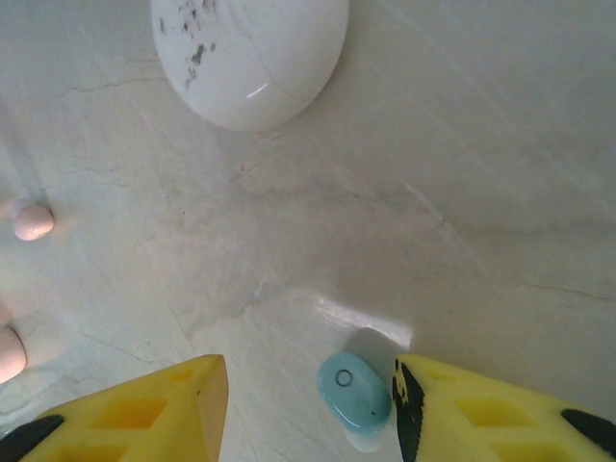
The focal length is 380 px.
How far off is the spot at pixel (66, 350) from whoever took this picture? Answer in a sentence.
=> The depth of the spot at pixel (66, 350) is 22.8cm.
What's the depth to the light blue earbud at (353, 390)? Answer in a sentence.
=> In this image, the depth of the light blue earbud at (353, 390) is roughly 10.0cm.
Measure how much further back the spot at pixel (49, 159) is relative to the white pebble-like case at (250, 53). Answer in a sentence.
=> Along the optical axis, the spot at pixel (49, 159) is offset behind the white pebble-like case at (250, 53) by 10.3cm.
What depth does the camera see the spot at pixel (21, 304) at? Answer in a sentence.
=> The spot at pixel (21, 304) has a depth from the camera of 25.2cm.
